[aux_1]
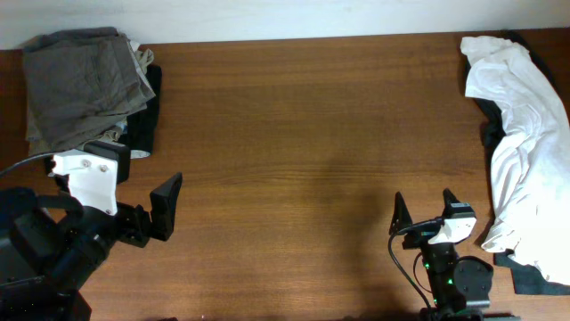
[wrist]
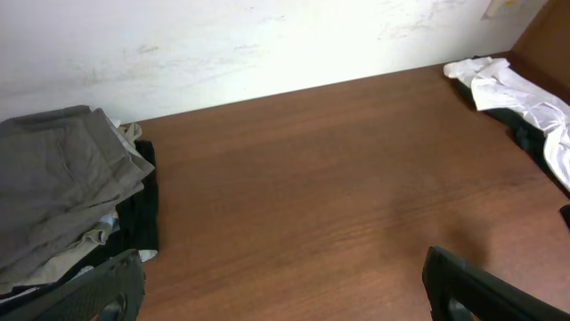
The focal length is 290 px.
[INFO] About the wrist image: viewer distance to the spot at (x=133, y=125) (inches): 23.2
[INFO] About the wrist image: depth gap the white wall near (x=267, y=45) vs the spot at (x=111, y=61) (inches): 3.5
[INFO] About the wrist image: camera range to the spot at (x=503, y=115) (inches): 28.7
